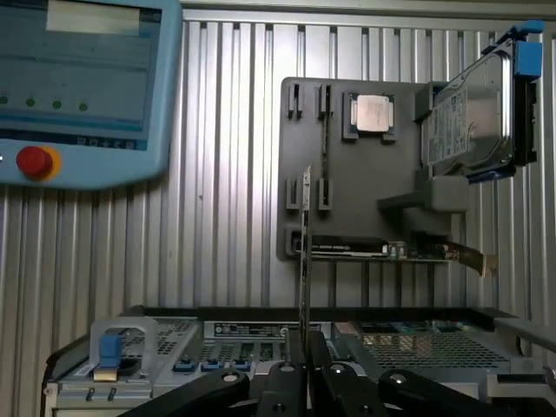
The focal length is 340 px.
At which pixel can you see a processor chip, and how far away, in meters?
(372,113), 0.395 meters

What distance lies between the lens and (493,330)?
13.89 inches

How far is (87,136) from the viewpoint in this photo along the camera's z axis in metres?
0.368

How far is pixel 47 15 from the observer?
37.8 centimetres

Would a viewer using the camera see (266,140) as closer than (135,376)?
No

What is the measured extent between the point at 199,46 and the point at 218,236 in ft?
0.762

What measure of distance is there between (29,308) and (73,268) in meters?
0.066

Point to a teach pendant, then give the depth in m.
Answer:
[78,87], 0.373 m

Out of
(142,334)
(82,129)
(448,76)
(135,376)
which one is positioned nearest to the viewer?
(135,376)

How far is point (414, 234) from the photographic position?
0.401 metres

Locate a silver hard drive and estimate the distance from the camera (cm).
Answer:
(470,118), 30.7 cm

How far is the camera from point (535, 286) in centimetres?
41.3

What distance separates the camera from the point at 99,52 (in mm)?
376

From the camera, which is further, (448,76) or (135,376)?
(448,76)

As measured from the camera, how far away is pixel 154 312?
0.389 meters

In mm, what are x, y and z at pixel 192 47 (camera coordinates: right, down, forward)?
(-103, -200, 412)

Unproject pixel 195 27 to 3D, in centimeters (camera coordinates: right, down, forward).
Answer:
(-9.9, -22.6, 41.3)

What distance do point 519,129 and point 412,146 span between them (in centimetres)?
15.1

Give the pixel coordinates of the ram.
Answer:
[306,252]

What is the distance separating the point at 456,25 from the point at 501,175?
0.256 m

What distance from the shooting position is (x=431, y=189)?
0.271 m
